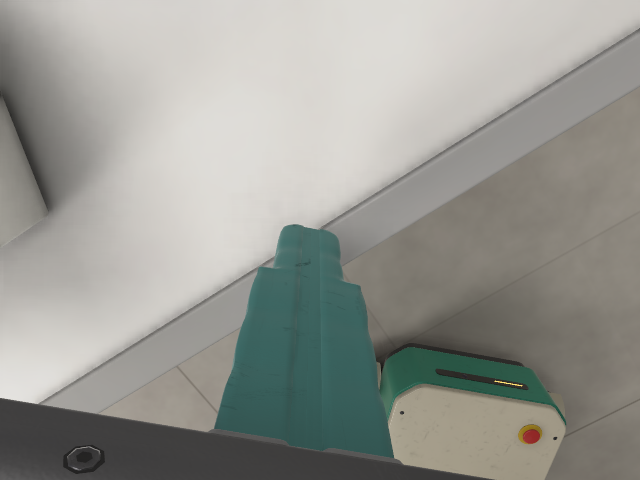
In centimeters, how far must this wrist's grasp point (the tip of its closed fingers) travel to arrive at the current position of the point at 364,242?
4.0

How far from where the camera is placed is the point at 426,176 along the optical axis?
22.9 cm

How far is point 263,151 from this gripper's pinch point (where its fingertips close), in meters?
0.051

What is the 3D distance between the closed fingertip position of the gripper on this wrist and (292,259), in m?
0.039

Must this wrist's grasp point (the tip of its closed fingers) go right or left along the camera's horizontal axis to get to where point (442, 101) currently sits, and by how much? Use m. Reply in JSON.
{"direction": "right", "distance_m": 0.055}

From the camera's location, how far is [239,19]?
0.211 meters

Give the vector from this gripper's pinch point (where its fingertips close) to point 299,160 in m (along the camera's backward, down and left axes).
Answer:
(-0.022, -0.040, 0.003)

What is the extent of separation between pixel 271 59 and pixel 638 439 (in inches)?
60.07

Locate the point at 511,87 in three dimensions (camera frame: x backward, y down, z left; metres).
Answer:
(-0.221, -0.061, -0.077)

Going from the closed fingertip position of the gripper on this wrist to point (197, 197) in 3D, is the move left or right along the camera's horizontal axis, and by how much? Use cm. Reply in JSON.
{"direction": "left", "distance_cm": 4.7}

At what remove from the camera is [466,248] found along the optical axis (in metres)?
1.191

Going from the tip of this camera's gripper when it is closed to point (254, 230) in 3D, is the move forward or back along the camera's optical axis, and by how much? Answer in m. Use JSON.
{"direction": "forward", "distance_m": 0.032}

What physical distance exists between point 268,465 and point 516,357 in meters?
1.325

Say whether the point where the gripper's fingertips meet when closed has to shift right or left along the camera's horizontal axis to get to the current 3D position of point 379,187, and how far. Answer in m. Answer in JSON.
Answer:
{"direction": "right", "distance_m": 0.031}

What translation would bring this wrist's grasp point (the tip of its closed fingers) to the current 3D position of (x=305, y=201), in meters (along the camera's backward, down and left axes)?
(-0.028, -0.023, 0.001)

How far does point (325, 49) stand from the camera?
215 millimetres

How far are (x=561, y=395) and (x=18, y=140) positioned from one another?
137.2 cm

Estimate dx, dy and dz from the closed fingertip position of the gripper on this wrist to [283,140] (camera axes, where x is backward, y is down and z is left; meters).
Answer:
(-0.019, -0.047, 0.009)

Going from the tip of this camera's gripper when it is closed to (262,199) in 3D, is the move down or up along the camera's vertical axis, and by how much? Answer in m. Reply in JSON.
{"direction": "up", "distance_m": 0.024}

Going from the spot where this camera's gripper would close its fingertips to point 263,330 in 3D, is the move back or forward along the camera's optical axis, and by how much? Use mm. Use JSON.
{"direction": "back", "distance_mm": 83}
